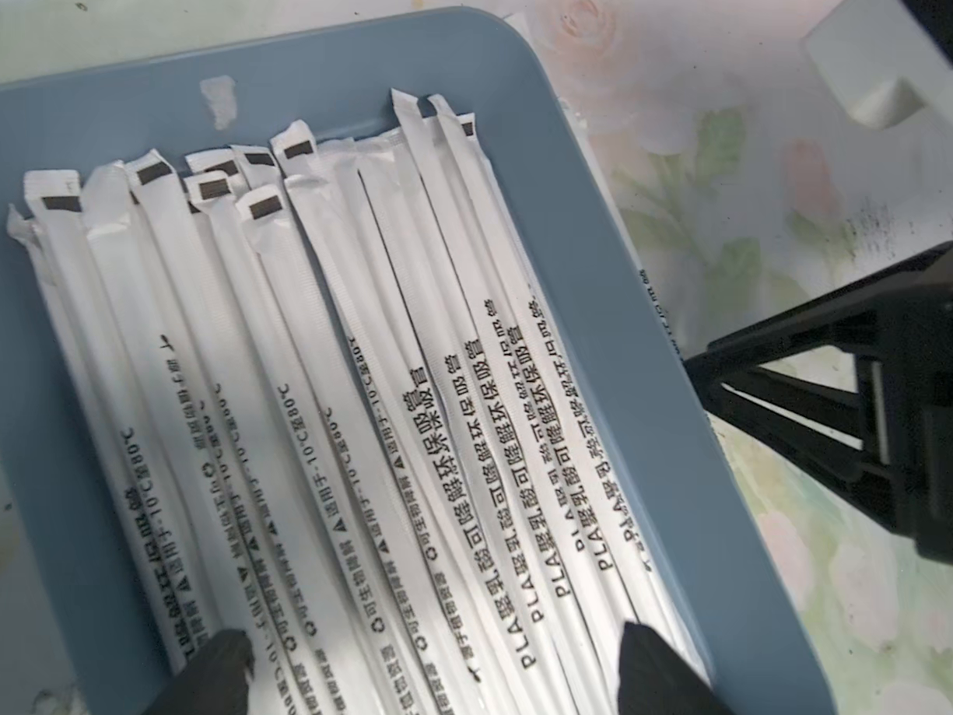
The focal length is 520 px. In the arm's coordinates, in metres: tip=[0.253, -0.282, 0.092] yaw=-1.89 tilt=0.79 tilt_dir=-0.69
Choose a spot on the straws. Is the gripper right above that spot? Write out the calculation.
Straws: pixel (348, 365)
Where the gripper would land: (355, 576)
Error right in the image ≈ -0.003 m
Error up in the image ≈ 0.060 m
Image right, in the arm's axes = (cos(yaw), sin(yaw)) = (cos(-1.89), sin(-1.89)) = (-0.314, -0.949)
Image up, in the arm's axes = (-sin(yaw), cos(yaw)) = (0.949, -0.314)
Move = error right · image right + error up · image up = -0.003 · (-0.314, -0.949) + 0.060 · (0.949, -0.314) = (0.058, -0.016) m
New position = tip + move = (0.253, -0.282) + (0.058, -0.016) = (0.311, -0.298) m
Length of the move = √(0.058² + (-0.016)²) = 0.060 m
Lined up (within 0.02 m)? 0.060 ≥ 0.02, so no
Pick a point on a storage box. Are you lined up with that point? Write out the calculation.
Storage box: pixel (266, 57)
Where the gripper would land: (355, 576)
Error right in the image ≈ -0.037 m
Error up in the image ≈ 0.141 m
Image right, in the arm's axes = (cos(yaw), sin(yaw)) = (cos(-1.89), sin(-1.89)) = (-0.314, -0.949)
Image up, in the arm's axes = (-sin(yaw), cos(yaw)) = (0.949, -0.314)
Move = error right · image right + error up · image up = -0.037 · (-0.314, -0.949) + 0.141 · (0.949, -0.314) = (0.145, -0.009) m
New position = tip + move = (0.253, -0.282) + (0.145, -0.009) = (0.398, -0.291) m
Length of the move = √(0.145² + (-0.009)²) = 0.145 m
Lined up (within 0.02 m)? 0.145 ≥ 0.02, so no
